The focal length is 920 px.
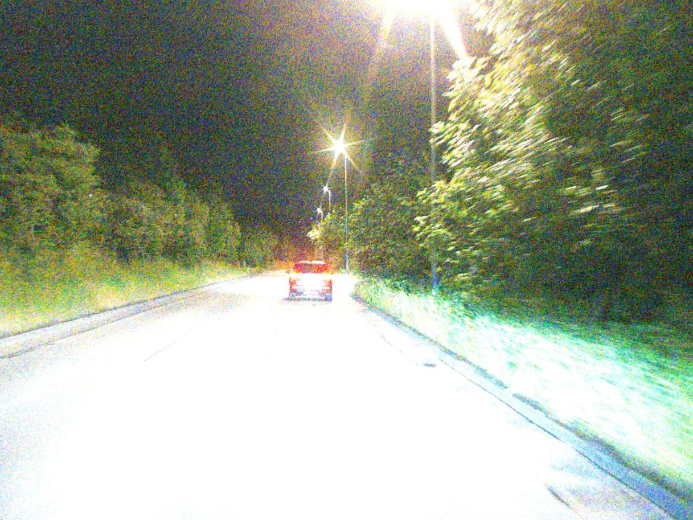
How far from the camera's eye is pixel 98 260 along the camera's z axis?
105 ft

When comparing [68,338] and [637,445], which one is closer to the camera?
[637,445]

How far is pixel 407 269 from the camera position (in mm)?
28831

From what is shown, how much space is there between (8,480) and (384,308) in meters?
21.1

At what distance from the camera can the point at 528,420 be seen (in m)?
9.28

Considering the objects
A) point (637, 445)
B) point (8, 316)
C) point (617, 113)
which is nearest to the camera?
point (637, 445)

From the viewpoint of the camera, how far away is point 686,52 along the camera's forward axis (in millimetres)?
7959

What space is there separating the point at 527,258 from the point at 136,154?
1443 inches

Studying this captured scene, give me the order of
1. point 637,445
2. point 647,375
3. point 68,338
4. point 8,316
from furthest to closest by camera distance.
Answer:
point 68,338 > point 8,316 > point 647,375 > point 637,445

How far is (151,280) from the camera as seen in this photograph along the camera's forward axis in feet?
114

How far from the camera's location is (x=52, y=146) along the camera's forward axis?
24167 millimetres

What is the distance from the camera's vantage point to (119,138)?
44.5 m

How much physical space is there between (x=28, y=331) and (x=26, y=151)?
23.1ft

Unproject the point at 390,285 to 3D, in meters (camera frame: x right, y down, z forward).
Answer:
(1.39, 0.75, 29.05)

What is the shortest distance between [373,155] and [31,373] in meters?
64.6

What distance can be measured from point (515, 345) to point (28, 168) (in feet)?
52.1

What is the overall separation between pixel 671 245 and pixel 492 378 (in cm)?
366

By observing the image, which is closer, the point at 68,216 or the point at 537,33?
the point at 537,33

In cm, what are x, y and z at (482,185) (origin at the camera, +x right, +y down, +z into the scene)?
(160, -84, 1095)

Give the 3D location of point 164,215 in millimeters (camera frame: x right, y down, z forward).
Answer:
(-7560, -1759, 37963)

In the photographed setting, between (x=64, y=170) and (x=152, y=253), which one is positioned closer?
(x=64, y=170)

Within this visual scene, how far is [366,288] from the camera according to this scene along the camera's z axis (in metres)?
34.7

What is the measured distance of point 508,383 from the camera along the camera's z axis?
35.9 ft
